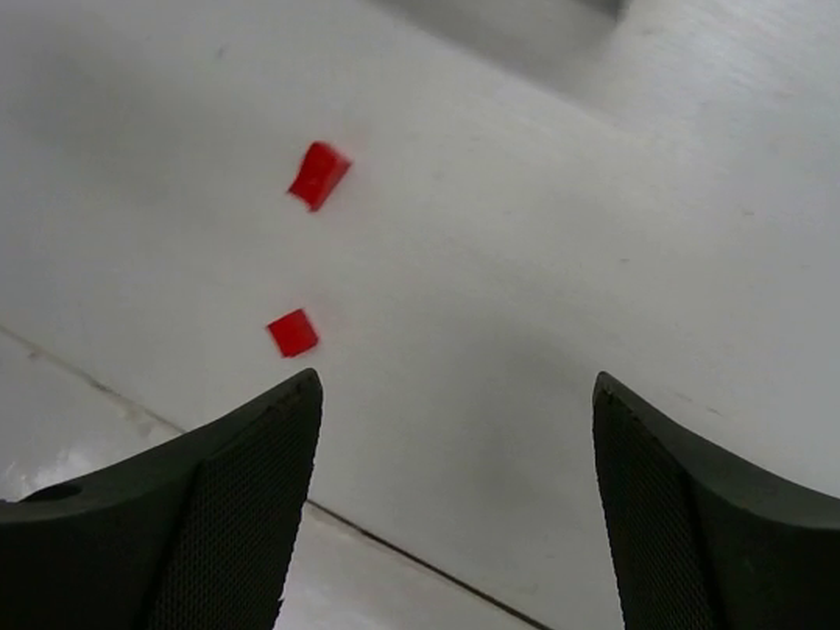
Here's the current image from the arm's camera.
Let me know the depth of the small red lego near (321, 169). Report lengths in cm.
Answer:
29.4 cm
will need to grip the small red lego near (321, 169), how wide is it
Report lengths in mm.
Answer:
19 mm
